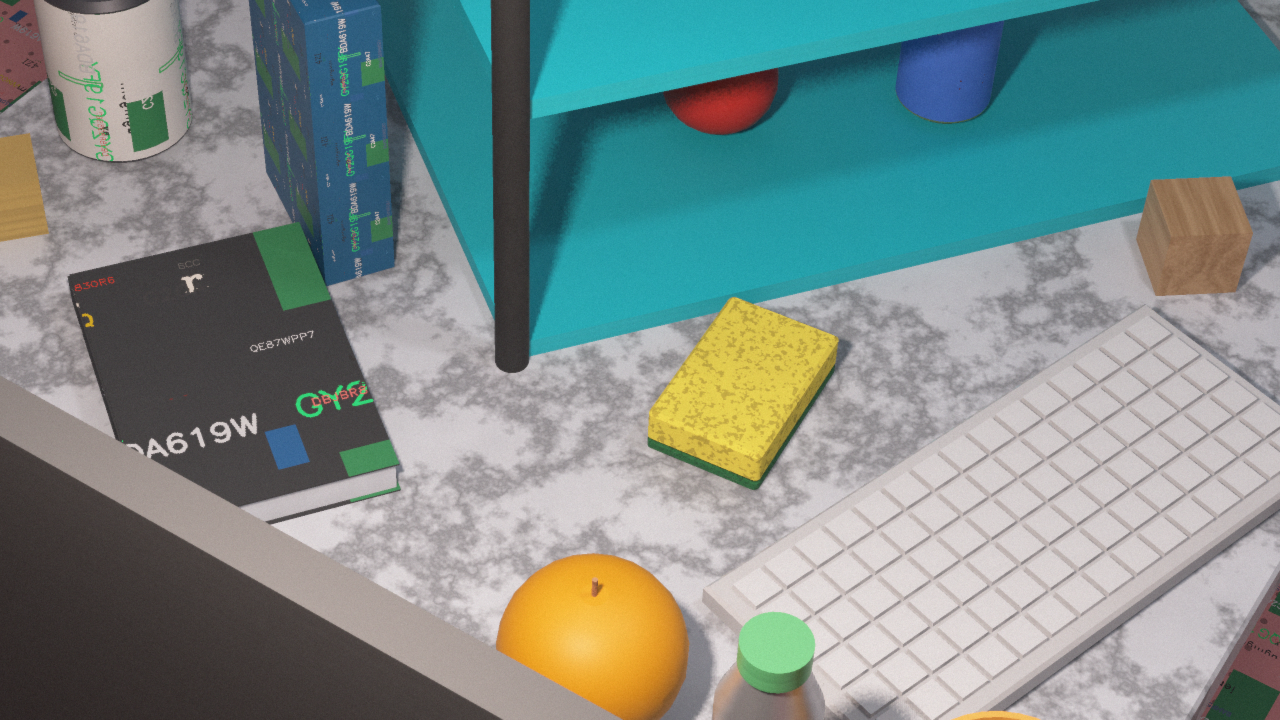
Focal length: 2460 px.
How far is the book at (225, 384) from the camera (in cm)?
120.5
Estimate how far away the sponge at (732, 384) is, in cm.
121.1
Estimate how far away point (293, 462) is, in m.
1.163
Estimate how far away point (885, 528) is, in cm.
115.1
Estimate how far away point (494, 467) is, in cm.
119.1
